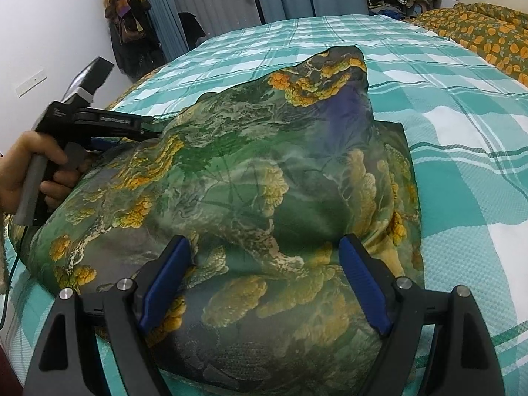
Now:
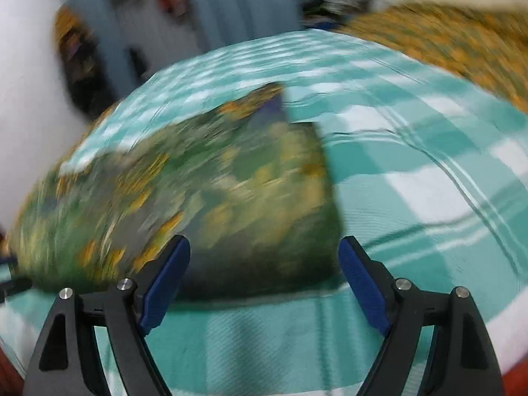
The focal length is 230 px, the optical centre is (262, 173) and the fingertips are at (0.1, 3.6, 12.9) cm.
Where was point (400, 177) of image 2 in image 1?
[502, 230]
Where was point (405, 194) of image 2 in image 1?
[505, 261]
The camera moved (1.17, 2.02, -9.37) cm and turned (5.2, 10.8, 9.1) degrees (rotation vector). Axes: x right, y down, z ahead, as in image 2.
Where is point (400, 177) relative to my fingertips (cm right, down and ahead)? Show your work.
Match in image 1: (502, 230)
Lens distortion: too large to triangulate
Estimated depth ≈ 21.1 cm
Right of the camera ≈ 14.5 cm
Down from the camera ≈ 0.4 cm
From the fingertips = (right, down, depth) - fingertips = (14.5, 0.4, 21.1) - (0.1, 3.6, 12.9) = (14.4, -3.2, 8.2) cm
Would the fingertips close on that exact spot? no
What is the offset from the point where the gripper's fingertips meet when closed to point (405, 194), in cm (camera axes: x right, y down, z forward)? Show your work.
Match in image 1: (505, 261)
Lens distortion: too large to triangulate
Estimated depth ≈ 19.0 cm
Right of the camera ≈ 13.7 cm
Down from the camera ≈ 2.0 cm
From the fingertips = (right, down, depth) - fingertips = (13.7, 2.0, 19.0) - (0.1, 3.6, 12.9) = (13.6, -1.6, 6.1) cm
Would the fingertips close on that exact spot? no
